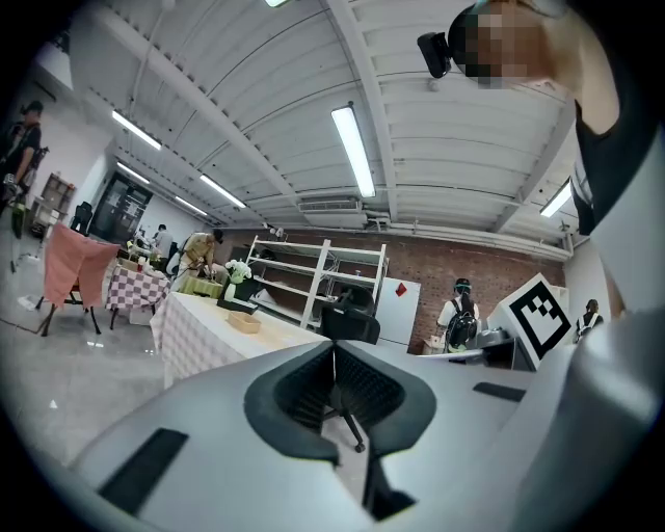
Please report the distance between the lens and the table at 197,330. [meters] About 0.48 metres
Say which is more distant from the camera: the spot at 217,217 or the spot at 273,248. The spot at 217,217
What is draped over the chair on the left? It is a pinkish-orange cloth.
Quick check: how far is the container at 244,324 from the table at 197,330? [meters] About 0.20 metres
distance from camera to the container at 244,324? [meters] About 0.58 metres
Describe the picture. A fisheye view past a gripper's dark jaws shows a large room with a white beamed ceiling, a brick wall, cloth-covered tables, white shelves and several people.
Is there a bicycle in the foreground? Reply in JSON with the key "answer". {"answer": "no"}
